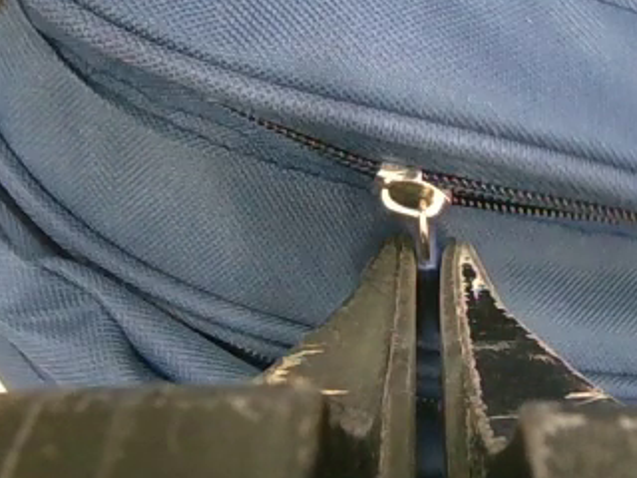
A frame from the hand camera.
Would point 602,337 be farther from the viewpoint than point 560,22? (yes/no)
Yes
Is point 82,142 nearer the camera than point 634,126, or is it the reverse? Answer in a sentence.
Point 634,126 is nearer.
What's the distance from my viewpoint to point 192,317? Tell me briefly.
Around 15.3 cm.
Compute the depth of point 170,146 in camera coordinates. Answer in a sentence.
Its depth is about 14.4 cm.
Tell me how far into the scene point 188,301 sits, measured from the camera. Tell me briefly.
15.1 cm or so.
